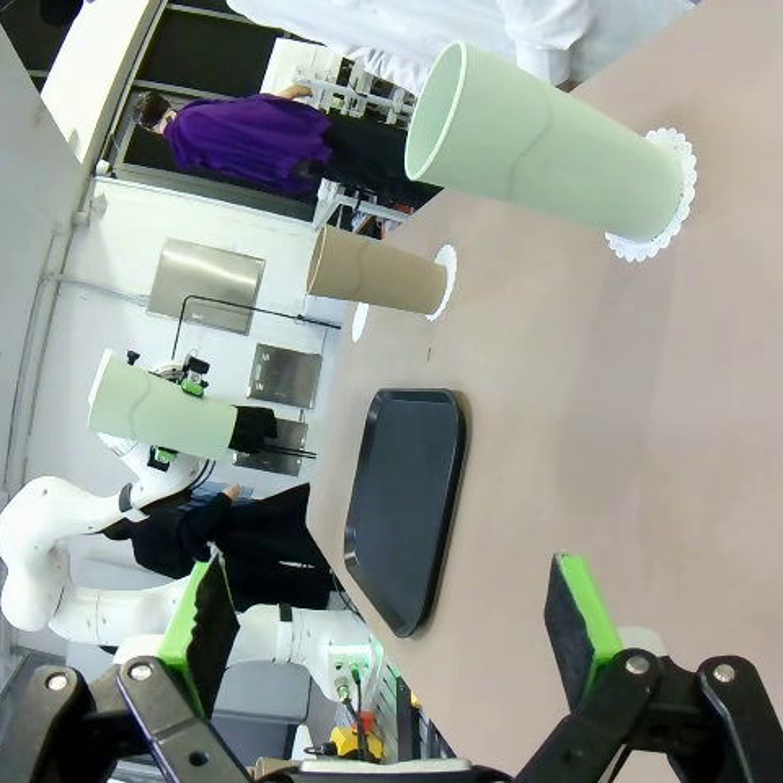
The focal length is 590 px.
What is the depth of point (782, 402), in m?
0.23
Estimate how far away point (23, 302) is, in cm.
366.5
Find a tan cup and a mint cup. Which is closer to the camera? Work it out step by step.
Tan cup: pixel (353, 268), depth ≈ 65.0 cm
Mint cup: pixel (498, 134), depth ≈ 27.7 cm
Comparison: 27.7 < 65.0
Closer: mint cup
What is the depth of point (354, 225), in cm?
360.3
